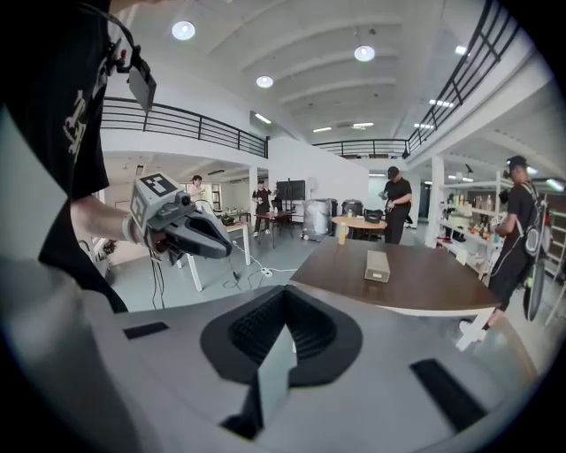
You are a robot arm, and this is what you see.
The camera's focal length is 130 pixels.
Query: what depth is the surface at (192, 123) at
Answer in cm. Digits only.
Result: 281.7
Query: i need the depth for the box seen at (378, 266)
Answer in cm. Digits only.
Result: 59.9
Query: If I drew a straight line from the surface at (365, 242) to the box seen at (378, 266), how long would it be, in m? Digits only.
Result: 0.569
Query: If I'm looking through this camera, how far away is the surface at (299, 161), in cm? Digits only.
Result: 482.6
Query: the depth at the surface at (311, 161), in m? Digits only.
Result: 4.589
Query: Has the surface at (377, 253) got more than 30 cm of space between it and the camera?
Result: yes
